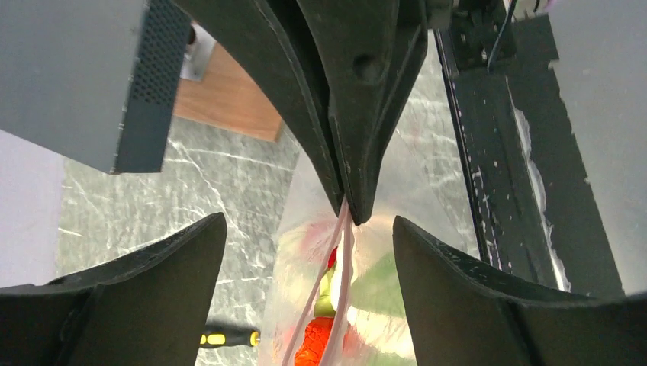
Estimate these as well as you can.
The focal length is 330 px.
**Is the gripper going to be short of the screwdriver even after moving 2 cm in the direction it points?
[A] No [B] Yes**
[B]

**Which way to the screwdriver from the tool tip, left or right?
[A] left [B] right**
[A]

